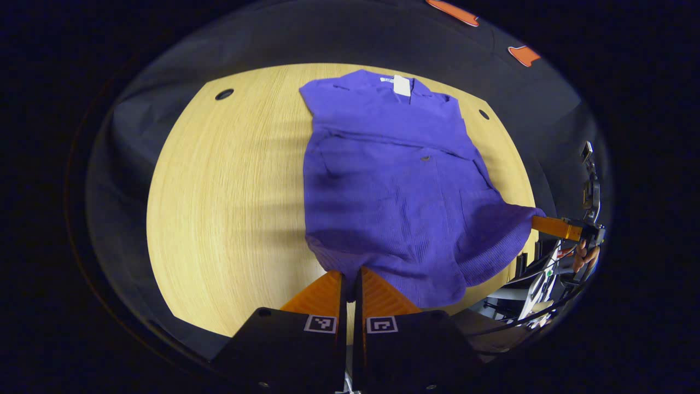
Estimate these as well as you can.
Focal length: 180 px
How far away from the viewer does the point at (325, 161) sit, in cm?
28.2 cm
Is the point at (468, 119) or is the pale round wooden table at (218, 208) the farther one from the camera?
The point at (468, 119)
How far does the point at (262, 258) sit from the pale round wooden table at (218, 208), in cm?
12.2 cm
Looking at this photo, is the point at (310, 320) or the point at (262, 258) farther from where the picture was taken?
The point at (262, 258)
